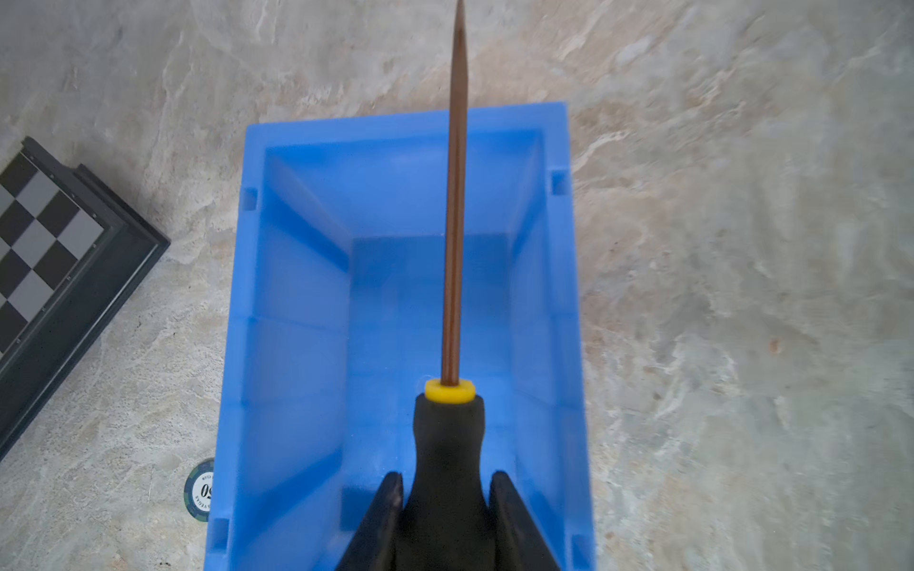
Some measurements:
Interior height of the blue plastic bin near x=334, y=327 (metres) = 0.109
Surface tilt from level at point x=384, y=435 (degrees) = 3
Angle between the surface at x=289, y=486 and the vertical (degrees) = 1
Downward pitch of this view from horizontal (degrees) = 78
